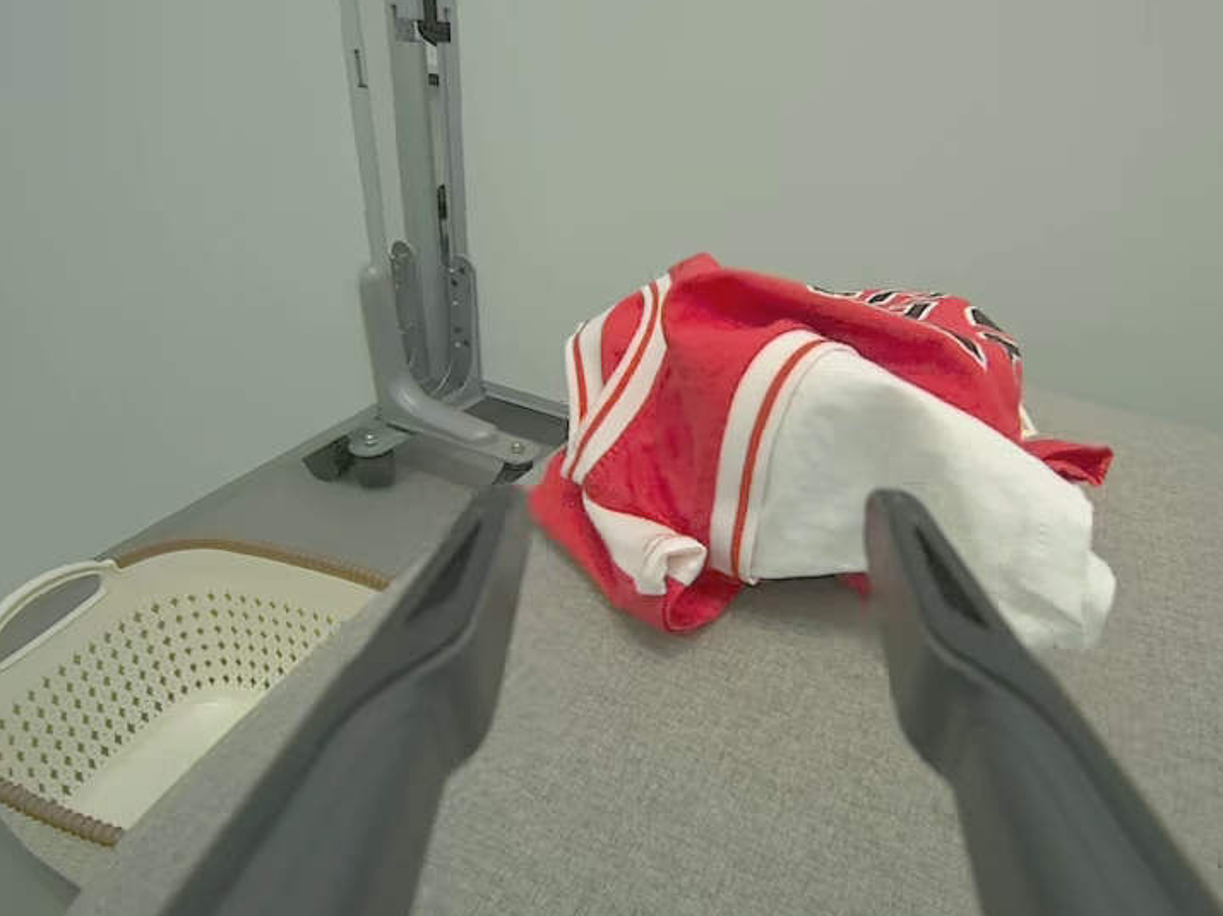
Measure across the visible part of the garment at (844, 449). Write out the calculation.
Physical span ≈ 21.0 cm
Edges: (572, 437), (1109, 462)
Span in pixels = √((1109 − 572)² + (462 − 437)²) = 538 px
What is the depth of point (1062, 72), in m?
0.669
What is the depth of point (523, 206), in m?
0.949
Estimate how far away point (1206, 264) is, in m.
0.684
